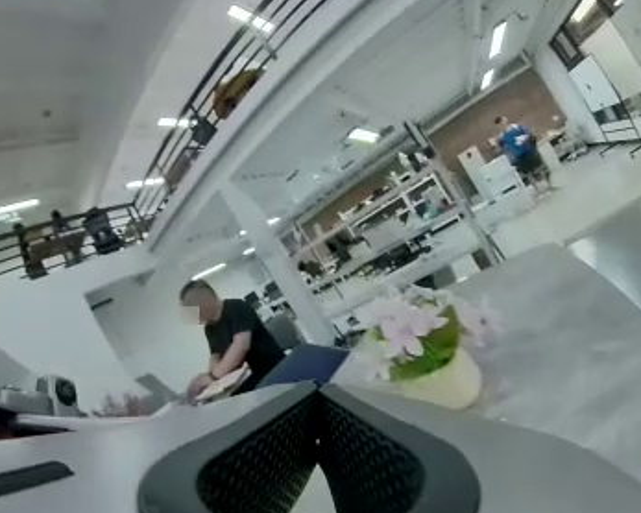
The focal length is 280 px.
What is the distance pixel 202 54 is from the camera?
14.312 feet

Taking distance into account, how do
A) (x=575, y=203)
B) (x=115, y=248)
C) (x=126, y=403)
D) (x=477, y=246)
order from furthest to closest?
(x=115, y=248)
(x=575, y=203)
(x=477, y=246)
(x=126, y=403)

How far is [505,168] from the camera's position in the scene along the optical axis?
409.0 centimetres

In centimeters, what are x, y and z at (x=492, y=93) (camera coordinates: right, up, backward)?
(352.4, 332.3, -466.8)

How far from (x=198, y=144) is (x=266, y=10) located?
6.739ft

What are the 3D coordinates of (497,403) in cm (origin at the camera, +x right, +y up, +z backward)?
(25.5, -21.3, -33.8)

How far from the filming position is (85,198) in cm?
585.8

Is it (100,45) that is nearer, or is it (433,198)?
(433,198)

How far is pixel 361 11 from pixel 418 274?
7.939 feet

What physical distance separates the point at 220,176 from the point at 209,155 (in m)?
0.276

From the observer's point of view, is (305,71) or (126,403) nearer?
(126,403)

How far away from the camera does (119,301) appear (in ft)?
15.621

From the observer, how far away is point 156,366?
4.759m

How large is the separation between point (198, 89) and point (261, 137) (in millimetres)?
1388

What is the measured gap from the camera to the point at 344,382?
26.87 inches

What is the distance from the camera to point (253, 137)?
9.057 feet

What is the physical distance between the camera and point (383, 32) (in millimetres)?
1971

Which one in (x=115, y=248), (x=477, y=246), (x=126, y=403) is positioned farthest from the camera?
(x=115, y=248)

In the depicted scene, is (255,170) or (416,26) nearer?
(416,26)

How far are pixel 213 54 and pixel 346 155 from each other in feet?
11.048

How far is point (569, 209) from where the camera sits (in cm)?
290.8

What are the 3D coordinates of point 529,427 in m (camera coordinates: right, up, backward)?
(0.257, -0.213, -0.267)

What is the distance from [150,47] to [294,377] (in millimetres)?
4969
